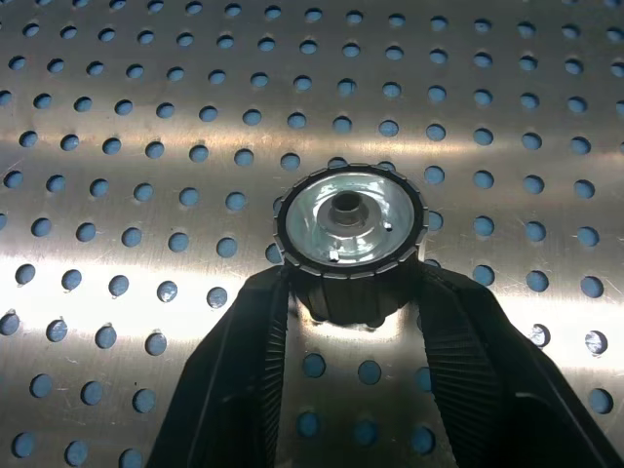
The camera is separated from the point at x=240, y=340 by 2.7 inches.
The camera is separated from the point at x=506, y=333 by 2.6 inches.
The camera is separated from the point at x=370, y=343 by 4.3 inches.
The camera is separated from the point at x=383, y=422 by 4.0 inches.
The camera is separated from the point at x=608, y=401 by 4.0 inches.
